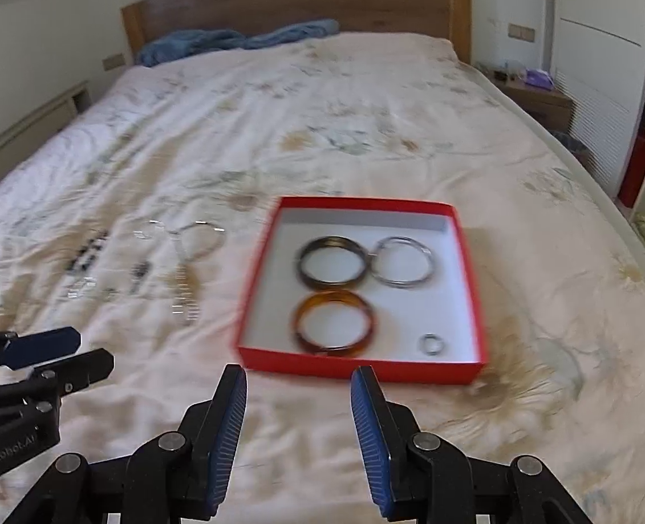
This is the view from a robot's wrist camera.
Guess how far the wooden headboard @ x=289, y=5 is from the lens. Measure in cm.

141.9 cm

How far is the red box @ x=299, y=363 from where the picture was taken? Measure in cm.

26.8 cm

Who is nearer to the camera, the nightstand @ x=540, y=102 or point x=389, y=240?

point x=389, y=240

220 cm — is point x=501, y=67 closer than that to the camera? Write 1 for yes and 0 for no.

1

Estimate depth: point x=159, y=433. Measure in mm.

246 mm

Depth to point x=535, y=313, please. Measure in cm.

30.2 cm

